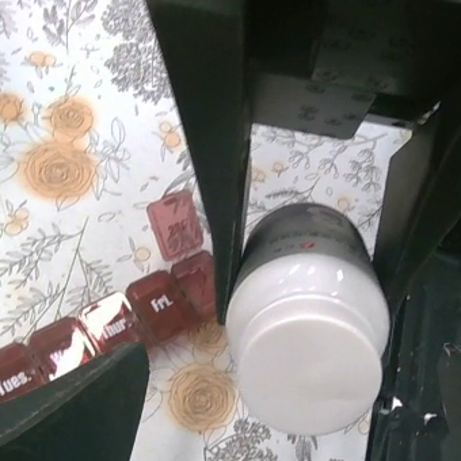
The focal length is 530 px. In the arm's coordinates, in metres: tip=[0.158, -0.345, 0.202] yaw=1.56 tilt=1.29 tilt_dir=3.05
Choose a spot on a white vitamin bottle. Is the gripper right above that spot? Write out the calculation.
White vitamin bottle: at (307, 322)
Going straight down, the gripper lands at: (293, 356)
Error right in the picture ≈ 0.001 m
Error up in the picture ≈ 0.007 m
Picture right, in the arm's axes = (cos(yaw), sin(yaw)) = (cos(1.56), sin(1.56)) = (0.011, 1.000)
Picture up, in the arm's axes = (-sin(yaw), cos(yaw)) = (-1.000, 0.011)
Move = error right × picture right + error up × picture up = 0.001 × (0.011, 1.000) + 0.007 × (-1.000, 0.011) = (-0.007, 0.001) m
Goal = tip + move = (0.158, -0.345) + (-0.007, 0.001) = (0.151, -0.344) m
Distance to move = √((-0.007)² + 0.001²) = 0.007 m
Lined up (within 0.02 m)? 0.007 < 0.02, so yes
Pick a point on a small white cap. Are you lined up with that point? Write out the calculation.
Small white cap: at (307, 358)
Going straight down, the gripper lands at: (293, 356)
Error right in the picture ≈ 0.003 m
Error up in the picture ≈ -0.001 m
Picture right, in the arm's axes = (cos(yaw), sin(yaw)) = (cos(1.56), sin(1.56)) = (0.011, 1.000)
Picture up, in the arm's axes = (-sin(yaw), cos(yaw)) = (-1.000, 0.011)
Move = error right × picture right + error up × picture up = 0.003 × (0.011, 1.000) + (-0.001) × (-1.000, 0.011) = (0.001, 0.003) m
Goal = tip + move = (0.158, -0.345) + (0.001, 0.003) = (0.159, -0.342) m
Distance to move = √(0.001² + 0.003²) = 0.003 m
Lined up (within 0.02 m)? 0.003 < 0.02, so yes
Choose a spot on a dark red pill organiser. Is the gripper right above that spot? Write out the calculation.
Dark red pill organiser: at (163, 304)
Going straight down, the gripper lands at: (293, 356)
Error right in the picture ≈ -0.034 m
Error up in the picture ≈ 0.071 m
Picture right, in the arm's axes = (cos(yaw), sin(yaw)) = (cos(1.56), sin(1.56)) = (0.011, 1.000)
Picture up, in the arm's axes = (-sin(yaw), cos(yaw)) = (-1.000, 0.011)
Move = error right × picture right + error up × picture up = -0.034 × (0.011, 1.000) + 0.071 × (-1.000, 0.011) = (-0.071, -0.033) m
Goal = tip + move = (0.158, -0.345) + (-0.071, -0.033) = (0.087, -0.378) m
Distance to move = √((-0.071)² + (-0.033)²) = 0.078 m
Lined up (within 0.02 m)? 0.078 ≥ 0.02, so no
